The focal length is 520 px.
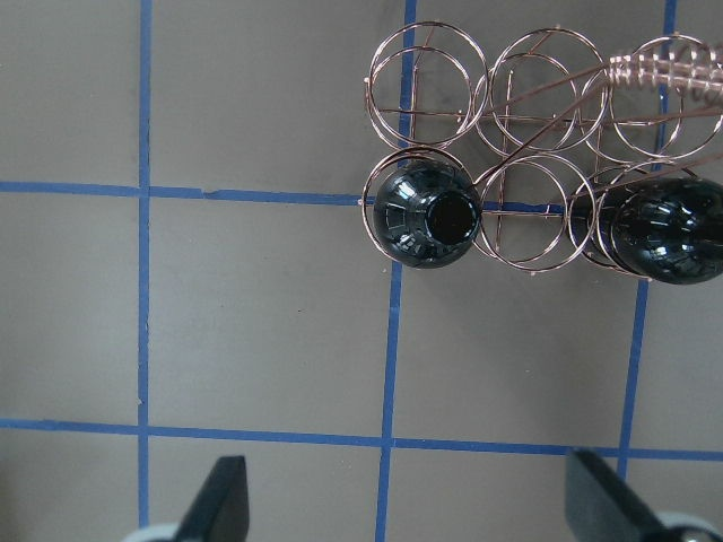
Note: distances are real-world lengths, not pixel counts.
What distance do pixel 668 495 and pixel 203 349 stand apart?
1.616 feet

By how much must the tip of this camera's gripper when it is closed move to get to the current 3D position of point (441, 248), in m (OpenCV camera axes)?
(0.034, -0.071, 0.162)

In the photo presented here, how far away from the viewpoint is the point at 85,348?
51.6 centimetres

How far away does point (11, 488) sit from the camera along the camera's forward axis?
0.535 metres

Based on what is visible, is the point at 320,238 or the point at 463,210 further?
the point at 320,238

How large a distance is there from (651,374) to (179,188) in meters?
0.495

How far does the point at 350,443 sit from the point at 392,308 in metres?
0.144

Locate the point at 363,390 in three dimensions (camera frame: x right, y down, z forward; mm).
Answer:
(-5, 122, 519)

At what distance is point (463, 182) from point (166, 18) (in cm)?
33.6

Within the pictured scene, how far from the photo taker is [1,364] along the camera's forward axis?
51.9 centimetres

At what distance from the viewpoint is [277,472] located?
530 mm

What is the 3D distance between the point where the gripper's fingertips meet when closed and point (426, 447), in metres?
0.389

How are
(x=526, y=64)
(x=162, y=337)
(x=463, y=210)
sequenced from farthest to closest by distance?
1. (x=162, y=337)
2. (x=526, y=64)
3. (x=463, y=210)

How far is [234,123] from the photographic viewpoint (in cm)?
48.9

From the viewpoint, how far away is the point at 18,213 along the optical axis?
501mm

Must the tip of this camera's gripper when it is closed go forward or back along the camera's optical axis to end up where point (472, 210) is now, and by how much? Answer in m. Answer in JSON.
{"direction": "forward", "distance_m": 0.083}

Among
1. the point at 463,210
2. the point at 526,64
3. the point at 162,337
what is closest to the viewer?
the point at 463,210

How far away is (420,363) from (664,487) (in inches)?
11.11

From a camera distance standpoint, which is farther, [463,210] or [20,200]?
[20,200]

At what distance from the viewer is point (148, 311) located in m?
0.511

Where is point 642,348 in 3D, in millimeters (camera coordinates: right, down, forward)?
(269, 80, 512)

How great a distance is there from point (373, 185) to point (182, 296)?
0.215m

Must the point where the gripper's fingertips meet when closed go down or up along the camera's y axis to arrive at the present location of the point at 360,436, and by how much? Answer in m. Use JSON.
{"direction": "down", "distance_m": 0.110}

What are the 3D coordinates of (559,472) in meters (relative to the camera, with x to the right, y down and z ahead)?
(0.194, 0.208, 0.528)

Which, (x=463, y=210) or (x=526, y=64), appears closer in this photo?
(x=463, y=210)

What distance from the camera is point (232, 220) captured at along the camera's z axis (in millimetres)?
500

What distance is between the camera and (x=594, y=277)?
504 mm
